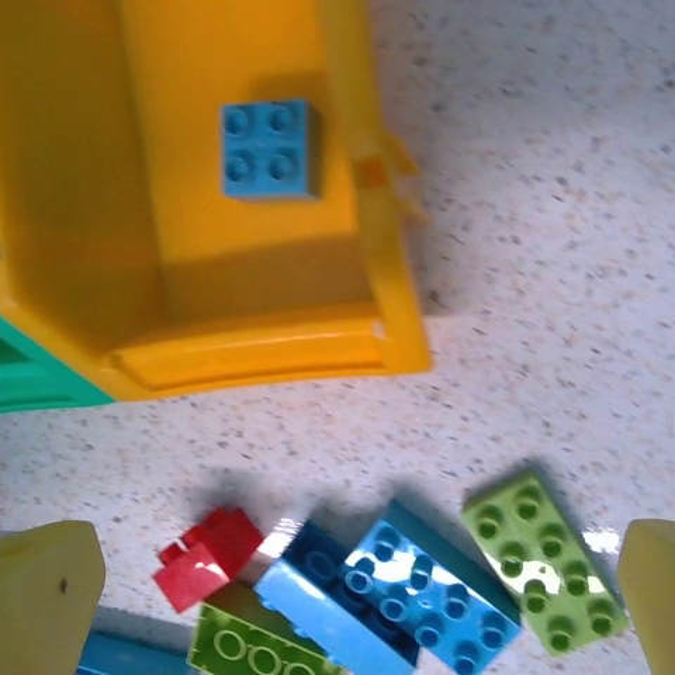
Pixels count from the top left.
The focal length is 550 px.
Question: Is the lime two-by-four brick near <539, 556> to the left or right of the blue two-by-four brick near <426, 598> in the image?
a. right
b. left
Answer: a.

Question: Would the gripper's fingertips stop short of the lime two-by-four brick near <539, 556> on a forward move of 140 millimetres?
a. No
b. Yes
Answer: a.

